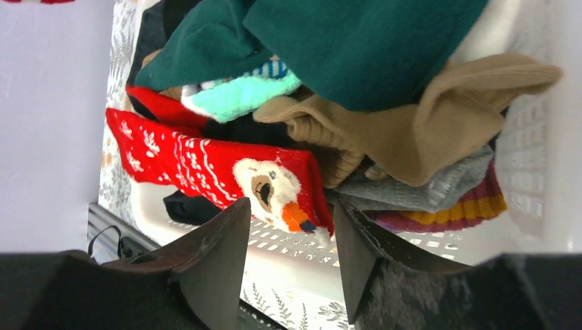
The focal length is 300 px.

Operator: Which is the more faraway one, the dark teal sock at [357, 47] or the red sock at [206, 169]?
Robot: The red sock is further.
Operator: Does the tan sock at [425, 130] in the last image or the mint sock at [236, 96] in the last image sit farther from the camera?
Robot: That's the mint sock.
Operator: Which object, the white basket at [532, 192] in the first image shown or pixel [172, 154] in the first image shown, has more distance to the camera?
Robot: It would be pixel [172, 154] in the first image shown.
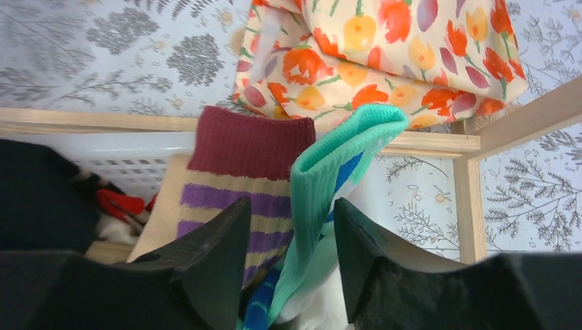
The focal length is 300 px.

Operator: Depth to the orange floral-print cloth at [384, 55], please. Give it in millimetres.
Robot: The camera is 260 millimetres from the orange floral-print cloth at [384, 55].
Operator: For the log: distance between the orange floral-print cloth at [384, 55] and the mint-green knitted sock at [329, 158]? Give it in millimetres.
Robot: About 185 millimetres, straight-line.
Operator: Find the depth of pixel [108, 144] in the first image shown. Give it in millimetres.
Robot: That's 623 millimetres.
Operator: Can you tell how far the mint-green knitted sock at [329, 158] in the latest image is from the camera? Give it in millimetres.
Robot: Looks like 115 millimetres.
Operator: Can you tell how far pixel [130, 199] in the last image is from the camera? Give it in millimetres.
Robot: About 213 millimetres.
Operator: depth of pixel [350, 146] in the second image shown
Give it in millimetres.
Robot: Looks like 123 millimetres.
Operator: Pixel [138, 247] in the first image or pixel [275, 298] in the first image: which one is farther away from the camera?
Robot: Pixel [138, 247] in the first image, it's more distant.
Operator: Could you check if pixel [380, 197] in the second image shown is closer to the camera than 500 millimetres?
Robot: Yes.
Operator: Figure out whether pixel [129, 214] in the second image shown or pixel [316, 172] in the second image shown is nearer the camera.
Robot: Should be pixel [316, 172] in the second image shown.
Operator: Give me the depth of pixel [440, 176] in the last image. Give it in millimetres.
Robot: Pixel [440, 176] in the last image sits about 297 millimetres away.
